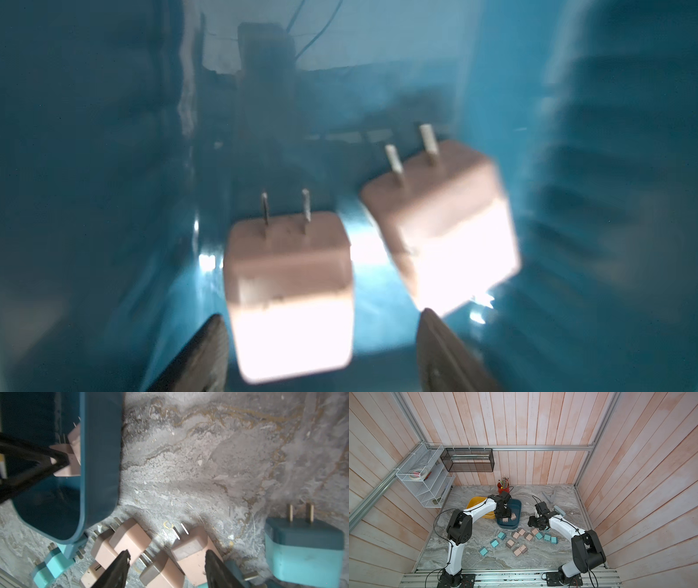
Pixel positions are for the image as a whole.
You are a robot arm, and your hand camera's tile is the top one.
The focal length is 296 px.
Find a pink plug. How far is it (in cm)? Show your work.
Position in the image: (288, 274)
Opposite edges: (225, 291), (352, 279)
Size in pixels = sqrt((352 - 225)**2 + (291 - 279)**2) = 128 px
Actual size ~ 3.9 cm
Depth = focal length * actual size / size in pixels = 296 * 3.9 / 128 = 9.0 cm
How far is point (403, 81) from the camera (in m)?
0.10
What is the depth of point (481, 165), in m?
0.10
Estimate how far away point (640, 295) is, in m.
0.10
